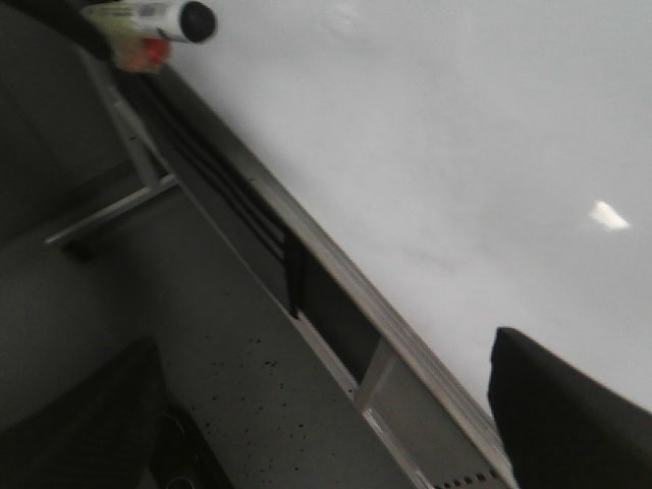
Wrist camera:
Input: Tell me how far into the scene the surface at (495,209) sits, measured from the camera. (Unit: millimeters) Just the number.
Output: 287
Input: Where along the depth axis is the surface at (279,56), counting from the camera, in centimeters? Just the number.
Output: 36.6
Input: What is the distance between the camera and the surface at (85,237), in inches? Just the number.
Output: 50.4
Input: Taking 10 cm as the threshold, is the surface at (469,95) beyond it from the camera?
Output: yes
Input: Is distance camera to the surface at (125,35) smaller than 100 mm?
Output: no
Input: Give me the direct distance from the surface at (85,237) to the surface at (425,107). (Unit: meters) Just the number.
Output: 1.194
